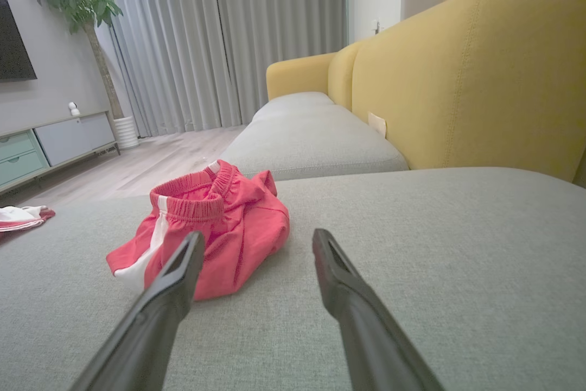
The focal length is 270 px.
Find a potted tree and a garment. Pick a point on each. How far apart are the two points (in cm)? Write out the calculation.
Potted tree: pixel (83, 18), depth: about 282.3 cm
Garment: pixel (221, 204), depth: about 24.0 cm
Gap in the image plane: about 284.2 cm
Depth gap = 282.3 - 24.0 = 258.3 cm
Total distance = sqrt(gap in the image plane^2 + depth gap^2) = sqrt(284.2^2 + 258.3^2) = 384.0 cm
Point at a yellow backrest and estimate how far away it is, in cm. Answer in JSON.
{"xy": [477, 76], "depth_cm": 49.1}
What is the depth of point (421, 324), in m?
0.199
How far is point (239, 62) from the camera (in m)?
3.564
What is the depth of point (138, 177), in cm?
214.8
